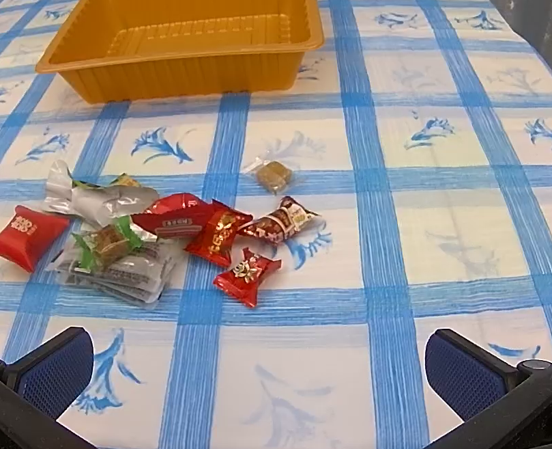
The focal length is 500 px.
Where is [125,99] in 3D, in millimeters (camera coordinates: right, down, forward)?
(-149, -123, 479)

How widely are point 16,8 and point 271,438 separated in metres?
0.774

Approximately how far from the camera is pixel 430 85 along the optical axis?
18.40 inches

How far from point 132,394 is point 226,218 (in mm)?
131

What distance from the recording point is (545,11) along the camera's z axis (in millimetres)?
997

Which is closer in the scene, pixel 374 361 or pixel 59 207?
pixel 374 361

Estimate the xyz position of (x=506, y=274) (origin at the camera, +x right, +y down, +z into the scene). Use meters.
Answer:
(0.152, 0.033, 0.312)

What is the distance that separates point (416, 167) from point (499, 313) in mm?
141

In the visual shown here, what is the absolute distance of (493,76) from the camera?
0.474m

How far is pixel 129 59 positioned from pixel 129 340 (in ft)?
0.819

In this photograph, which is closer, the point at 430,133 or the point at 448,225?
the point at 448,225

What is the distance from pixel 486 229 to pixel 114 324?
0.260 m

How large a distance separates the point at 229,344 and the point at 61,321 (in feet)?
0.376

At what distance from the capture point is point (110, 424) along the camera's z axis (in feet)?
0.858

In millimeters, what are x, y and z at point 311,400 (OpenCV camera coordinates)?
(20, 96, 268)

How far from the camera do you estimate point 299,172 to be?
0.394 meters

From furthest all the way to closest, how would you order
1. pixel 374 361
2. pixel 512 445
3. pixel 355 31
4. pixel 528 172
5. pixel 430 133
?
pixel 355 31
pixel 430 133
pixel 528 172
pixel 374 361
pixel 512 445

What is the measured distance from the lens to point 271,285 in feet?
1.062

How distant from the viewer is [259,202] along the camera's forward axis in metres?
0.375

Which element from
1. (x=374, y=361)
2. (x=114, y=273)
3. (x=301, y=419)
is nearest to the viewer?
(x=301, y=419)

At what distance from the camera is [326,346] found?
0.952 ft

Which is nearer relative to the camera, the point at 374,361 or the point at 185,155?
the point at 374,361

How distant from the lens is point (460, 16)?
56.6 cm
